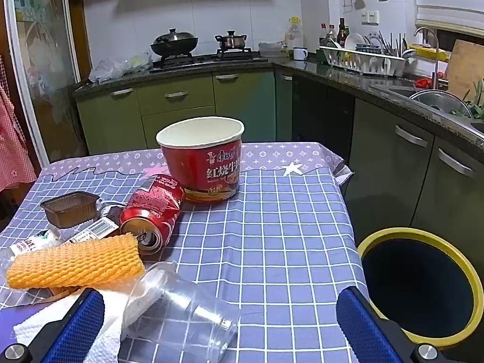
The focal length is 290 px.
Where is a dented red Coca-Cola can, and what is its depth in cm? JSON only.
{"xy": [150, 214], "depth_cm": 33.3}
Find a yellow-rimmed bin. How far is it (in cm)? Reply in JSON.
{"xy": [423, 285], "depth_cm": 38.8}
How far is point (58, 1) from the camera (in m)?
1.213
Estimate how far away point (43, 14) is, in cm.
106.1
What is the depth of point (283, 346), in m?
0.239
